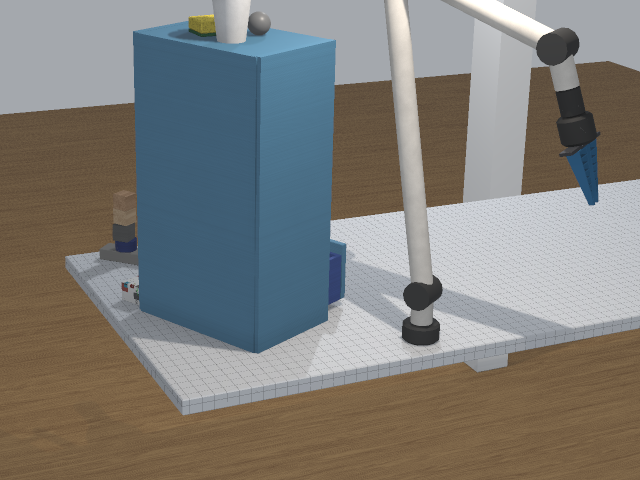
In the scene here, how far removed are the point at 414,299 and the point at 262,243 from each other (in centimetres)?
30.8

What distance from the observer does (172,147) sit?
2.43 metres

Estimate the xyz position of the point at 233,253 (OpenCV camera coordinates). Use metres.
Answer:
(-0.155, 0.024, 2.396)

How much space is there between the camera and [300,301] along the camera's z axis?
249.2cm

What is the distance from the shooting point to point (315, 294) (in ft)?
8.28

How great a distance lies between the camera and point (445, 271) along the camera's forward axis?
283.7cm

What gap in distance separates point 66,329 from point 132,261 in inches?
66.93

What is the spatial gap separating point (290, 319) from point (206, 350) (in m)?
0.17

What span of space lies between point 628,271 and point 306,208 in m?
0.82

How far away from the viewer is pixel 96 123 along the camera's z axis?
22.562 ft

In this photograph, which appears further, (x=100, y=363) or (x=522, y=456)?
(x=100, y=363)

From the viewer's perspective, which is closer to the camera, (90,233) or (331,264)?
(331,264)

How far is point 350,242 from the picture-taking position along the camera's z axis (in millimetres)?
2991

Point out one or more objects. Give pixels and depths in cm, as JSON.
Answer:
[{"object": "block", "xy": [123, 232], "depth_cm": 281.3}]

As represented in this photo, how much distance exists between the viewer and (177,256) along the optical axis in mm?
2493

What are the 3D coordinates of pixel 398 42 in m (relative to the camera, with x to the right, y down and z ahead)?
(0.137, -0.344, 2.331)

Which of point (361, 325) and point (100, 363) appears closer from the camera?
point (361, 325)

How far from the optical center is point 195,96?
2356mm
